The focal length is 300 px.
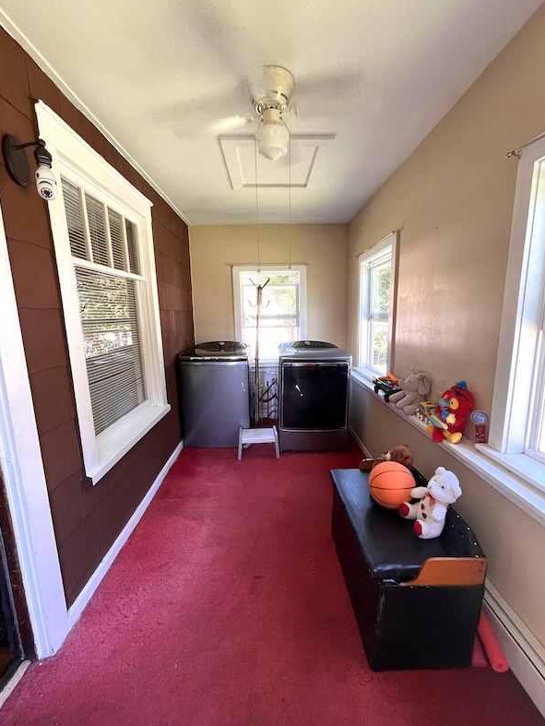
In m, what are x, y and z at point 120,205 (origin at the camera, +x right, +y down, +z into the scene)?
(-1.00, -1.03, 2.01)

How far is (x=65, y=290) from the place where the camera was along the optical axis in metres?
1.37

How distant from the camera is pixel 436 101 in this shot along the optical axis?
1.53m

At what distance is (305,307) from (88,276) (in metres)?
2.47

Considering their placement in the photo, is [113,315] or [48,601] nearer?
[48,601]

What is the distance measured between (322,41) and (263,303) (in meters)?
2.60

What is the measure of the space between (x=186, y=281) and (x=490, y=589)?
349 cm

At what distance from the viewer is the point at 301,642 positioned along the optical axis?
47.3 inches

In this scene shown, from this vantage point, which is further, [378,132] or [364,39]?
[378,132]

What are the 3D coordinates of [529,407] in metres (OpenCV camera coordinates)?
(1.07, 0.19, 1.22)

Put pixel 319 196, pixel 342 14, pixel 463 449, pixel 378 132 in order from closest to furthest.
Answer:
pixel 342 14 → pixel 463 449 → pixel 378 132 → pixel 319 196

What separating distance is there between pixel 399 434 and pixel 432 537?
99cm

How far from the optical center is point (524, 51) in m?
1.13

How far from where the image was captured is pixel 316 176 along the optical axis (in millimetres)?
2382

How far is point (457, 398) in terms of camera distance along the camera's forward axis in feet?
4.74

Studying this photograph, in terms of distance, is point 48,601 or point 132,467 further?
point 132,467

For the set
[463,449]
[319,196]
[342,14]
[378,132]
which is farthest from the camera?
[319,196]

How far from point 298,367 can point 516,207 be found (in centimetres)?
192

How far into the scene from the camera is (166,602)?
1.40 meters

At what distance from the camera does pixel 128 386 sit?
7.21 ft

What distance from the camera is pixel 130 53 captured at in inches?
49.5

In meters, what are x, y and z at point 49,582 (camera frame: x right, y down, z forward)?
(-0.89, 0.88, 1.18)

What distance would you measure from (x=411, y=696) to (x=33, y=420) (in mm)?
1709
